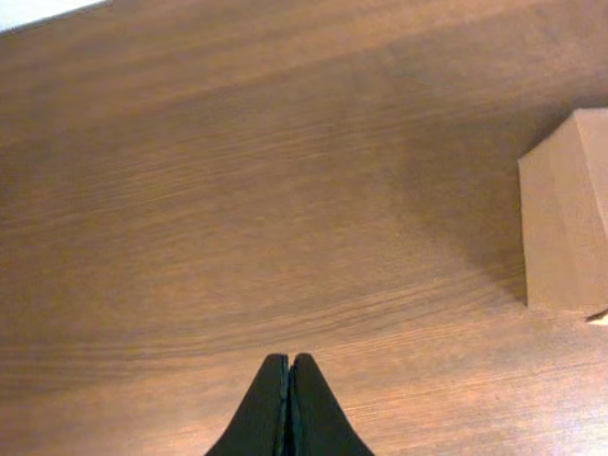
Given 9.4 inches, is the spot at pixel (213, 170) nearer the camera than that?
no
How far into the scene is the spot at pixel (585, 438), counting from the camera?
13.3 inches
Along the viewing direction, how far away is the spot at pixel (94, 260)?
16.5 inches
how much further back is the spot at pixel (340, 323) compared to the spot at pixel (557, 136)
3.1 inches
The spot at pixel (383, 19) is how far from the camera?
16.6 inches
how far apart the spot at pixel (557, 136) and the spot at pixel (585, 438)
9.7 inches
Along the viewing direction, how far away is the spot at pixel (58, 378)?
15.9 inches
